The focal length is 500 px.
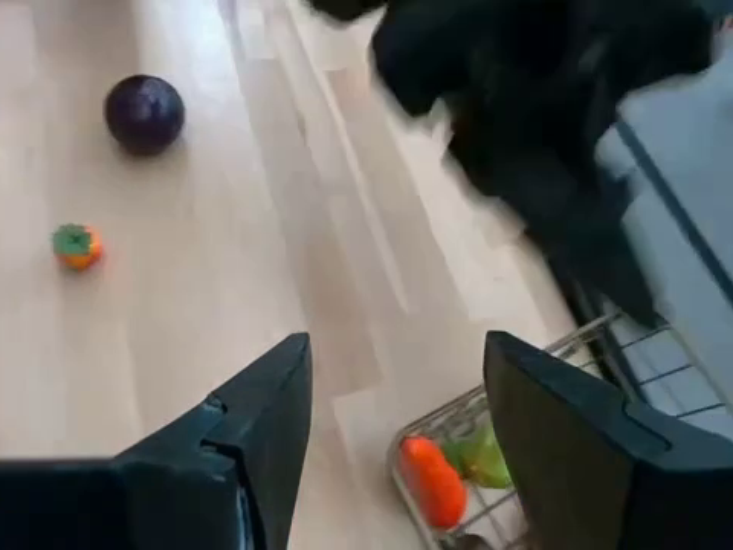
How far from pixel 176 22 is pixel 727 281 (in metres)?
1.888

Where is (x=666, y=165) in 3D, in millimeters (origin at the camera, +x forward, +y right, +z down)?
(1936, 1143, -417)

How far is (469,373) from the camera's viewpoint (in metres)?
0.426

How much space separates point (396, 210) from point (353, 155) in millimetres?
74

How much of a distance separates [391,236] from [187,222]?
7.36 inches

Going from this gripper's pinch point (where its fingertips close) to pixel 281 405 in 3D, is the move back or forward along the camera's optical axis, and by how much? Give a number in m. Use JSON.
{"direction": "back", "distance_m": 0.034}

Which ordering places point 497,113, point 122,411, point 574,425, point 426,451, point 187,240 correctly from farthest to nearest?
1. point 187,240
2. point 122,411
3. point 426,451
4. point 497,113
5. point 574,425

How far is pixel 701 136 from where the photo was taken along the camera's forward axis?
2057 mm

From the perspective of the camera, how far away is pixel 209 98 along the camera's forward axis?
0.498 metres

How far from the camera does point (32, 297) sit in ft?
1.237

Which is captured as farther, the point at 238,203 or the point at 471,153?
the point at 238,203

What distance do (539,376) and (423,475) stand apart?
0.214 meters

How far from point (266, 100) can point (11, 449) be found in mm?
382

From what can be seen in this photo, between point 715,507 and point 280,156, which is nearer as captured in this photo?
point 715,507

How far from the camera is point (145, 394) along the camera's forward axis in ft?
1.194

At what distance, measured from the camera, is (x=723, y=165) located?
1998mm

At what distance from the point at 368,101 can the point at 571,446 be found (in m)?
0.516

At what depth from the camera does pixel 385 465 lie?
1.244ft

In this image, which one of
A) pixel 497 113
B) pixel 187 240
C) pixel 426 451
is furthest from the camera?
pixel 187 240

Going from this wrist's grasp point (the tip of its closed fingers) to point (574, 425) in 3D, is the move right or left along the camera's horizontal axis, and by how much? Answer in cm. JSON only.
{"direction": "right", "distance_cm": 2.4}

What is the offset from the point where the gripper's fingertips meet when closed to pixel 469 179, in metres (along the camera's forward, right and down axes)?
(0.079, 0.033, -0.055)

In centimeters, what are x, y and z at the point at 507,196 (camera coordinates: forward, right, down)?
(18.4, 5.1, -2.9)

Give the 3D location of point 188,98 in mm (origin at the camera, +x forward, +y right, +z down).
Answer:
(493, -181, -179)

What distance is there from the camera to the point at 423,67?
0.520 ft

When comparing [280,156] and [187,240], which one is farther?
[280,156]

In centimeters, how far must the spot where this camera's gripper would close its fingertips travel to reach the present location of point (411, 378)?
31.3

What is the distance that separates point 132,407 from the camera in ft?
1.175
